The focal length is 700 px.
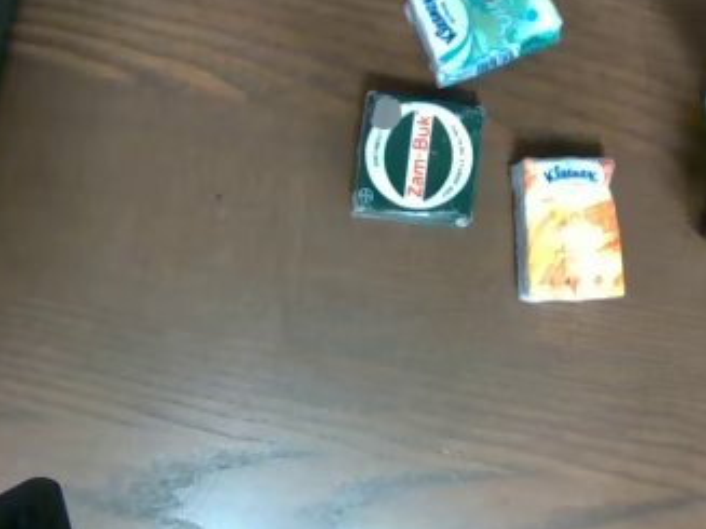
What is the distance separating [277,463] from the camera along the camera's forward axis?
37.0 cm

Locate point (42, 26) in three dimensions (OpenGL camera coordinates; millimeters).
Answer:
(-165, 126, -385)

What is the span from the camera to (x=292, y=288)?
1.239ft

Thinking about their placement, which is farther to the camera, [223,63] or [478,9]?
[223,63]

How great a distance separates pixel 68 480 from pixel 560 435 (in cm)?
25.9

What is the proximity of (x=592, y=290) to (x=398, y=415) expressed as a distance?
12.1 cm

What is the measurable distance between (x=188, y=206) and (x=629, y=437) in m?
0.270

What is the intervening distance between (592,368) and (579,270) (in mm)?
62

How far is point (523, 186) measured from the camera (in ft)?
1.166

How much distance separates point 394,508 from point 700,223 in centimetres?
23.3

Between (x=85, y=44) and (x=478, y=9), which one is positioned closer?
(x=478, y=9)

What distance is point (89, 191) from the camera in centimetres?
37.9

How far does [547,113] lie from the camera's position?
0.388 m

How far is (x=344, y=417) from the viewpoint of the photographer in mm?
373

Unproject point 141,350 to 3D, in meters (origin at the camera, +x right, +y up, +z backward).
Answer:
(-0.110, -0.045, -0.373)

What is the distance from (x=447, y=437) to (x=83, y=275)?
0.210 meters

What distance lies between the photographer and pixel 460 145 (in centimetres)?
36.1

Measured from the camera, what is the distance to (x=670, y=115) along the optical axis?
1.277ft

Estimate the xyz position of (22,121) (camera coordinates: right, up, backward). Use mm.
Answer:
(-173, 75, -381)

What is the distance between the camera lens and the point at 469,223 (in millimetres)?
363
